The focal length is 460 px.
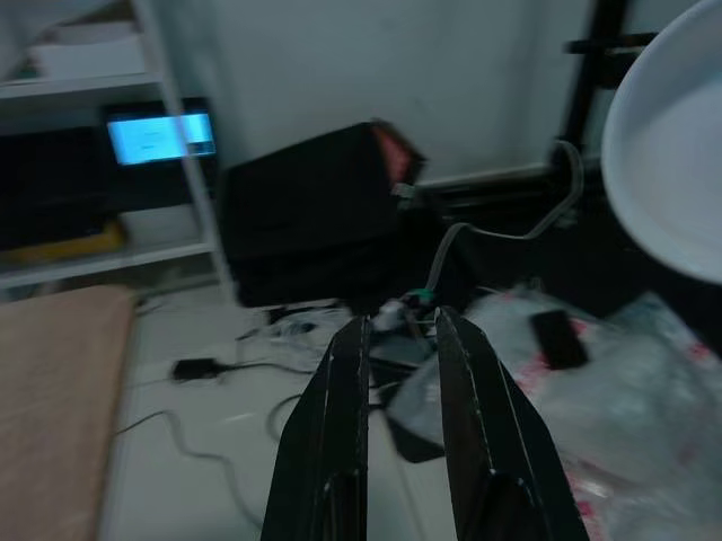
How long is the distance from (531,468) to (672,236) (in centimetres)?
25.0

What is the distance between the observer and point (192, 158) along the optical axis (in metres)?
1.06

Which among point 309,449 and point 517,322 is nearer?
point 309,449

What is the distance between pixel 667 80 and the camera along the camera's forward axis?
248 mm

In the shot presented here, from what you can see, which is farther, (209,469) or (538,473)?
(209,469)

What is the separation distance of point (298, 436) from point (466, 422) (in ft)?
0.09

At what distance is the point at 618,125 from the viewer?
25.5cm

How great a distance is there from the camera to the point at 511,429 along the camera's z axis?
7.1 centimetres

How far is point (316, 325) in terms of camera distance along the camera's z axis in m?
1.14

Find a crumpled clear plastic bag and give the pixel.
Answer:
[588, 418]

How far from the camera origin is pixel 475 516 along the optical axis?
0.07 metres

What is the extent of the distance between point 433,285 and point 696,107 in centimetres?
97.6

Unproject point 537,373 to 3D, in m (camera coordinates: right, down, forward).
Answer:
(0.300, 0.188, 0.808)

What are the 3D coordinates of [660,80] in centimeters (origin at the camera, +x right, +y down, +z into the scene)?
(15.8, -10.1, 24.8)

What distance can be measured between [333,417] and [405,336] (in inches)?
39.98

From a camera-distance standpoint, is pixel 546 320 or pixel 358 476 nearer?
pixel 358 476

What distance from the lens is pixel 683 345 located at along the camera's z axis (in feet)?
3.33

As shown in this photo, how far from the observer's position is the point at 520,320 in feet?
3.05
